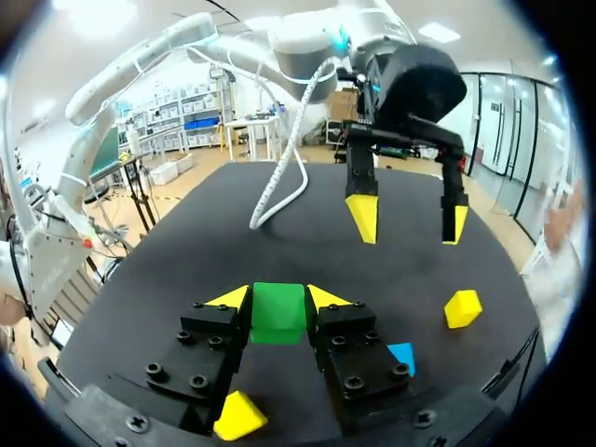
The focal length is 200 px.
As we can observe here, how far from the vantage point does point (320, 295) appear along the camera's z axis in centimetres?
9.2

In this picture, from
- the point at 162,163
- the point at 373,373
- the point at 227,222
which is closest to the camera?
the point at 373,373

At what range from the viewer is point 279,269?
0.726 ft

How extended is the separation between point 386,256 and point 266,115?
2445mm

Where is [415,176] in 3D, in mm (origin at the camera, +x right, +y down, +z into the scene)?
(366, -113, 459)

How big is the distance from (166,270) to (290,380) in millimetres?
195

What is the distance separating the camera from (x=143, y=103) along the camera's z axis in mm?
3634

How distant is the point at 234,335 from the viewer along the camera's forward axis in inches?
2.68

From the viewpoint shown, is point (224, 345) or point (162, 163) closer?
point (224, 345)

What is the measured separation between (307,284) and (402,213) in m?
0.23

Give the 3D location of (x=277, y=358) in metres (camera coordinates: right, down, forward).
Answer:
(-0.006, 0.118, 0.132)

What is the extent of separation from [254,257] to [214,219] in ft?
0.38

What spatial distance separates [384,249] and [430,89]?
203 millimetres

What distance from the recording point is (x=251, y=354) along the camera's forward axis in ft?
0.45

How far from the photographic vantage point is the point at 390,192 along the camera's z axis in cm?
37.9

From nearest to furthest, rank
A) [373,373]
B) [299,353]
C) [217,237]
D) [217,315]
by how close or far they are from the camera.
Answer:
[373,373] < [217,315] < [299,353] < [217,237]

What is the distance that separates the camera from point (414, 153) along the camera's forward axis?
11.305 feet

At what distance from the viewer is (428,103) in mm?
108

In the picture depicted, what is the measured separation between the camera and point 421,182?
0.42 metres

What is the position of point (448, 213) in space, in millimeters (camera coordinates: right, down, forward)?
(156, -3, 141)

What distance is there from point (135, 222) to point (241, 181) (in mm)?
1993

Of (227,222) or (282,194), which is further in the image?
(282,194)

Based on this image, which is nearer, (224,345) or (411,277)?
(224,345)
